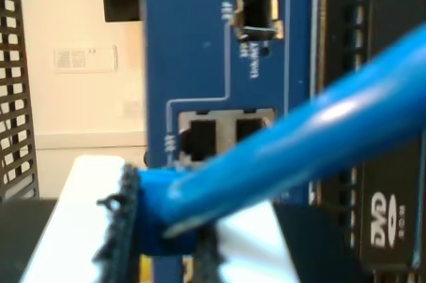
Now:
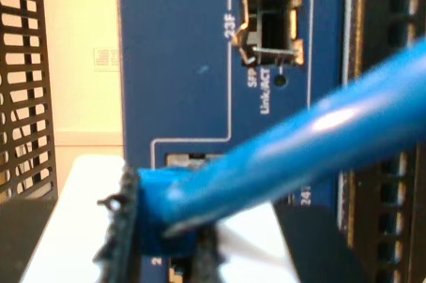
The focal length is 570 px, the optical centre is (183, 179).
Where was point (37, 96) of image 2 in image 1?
[16, 91]
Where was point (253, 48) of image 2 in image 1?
[246, 27]
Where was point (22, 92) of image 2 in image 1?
[3, 87]
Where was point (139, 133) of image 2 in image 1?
[158, 96]
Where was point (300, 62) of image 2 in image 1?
[280, 37]
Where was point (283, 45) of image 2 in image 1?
[265, 24]
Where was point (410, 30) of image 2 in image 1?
[360, 11]
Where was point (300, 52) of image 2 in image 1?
[280, 30]
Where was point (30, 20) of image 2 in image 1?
[8, 18]
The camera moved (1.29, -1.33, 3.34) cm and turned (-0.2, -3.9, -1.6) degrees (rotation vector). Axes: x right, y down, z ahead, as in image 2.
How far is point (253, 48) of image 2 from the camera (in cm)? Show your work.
Match in image 1: (246, 27)
Lens distortion: small
Without the rotation = (246, 27) rotated by (0.2, 3.9, 1.6) degrees = (290, 26)
Parallax in x = 290 - 253 = 37 px
Pixels from centre = 290 - 183 = 107 px
Depth = (focal length * move right - pixels from centre * move ahead) / parallax = (570 * 1.29 - 107 * 3.34) / 37 = (735.3 - 357.38) / 37 = 377.92 / 37 = 10.2 cm
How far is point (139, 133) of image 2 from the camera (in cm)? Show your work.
Match in image 1: (158, 96)
Lens distortion: small
Without the rotation = (158, 96) rotated by (0.2, 3.9, 1.6) degrees = (199, 94)
Parallax in x = 199 - 139 = 60 px
Pixels from centre = 199 - 183 = 16 px
Depth = (focal length * move right - pixels from centre * move ahead) / parallax = (570 * 1.29 - 16 * 3.34) / 60 = (735.3 - 53.44) / 60 = 681.86 / 60 = 11.4 cm
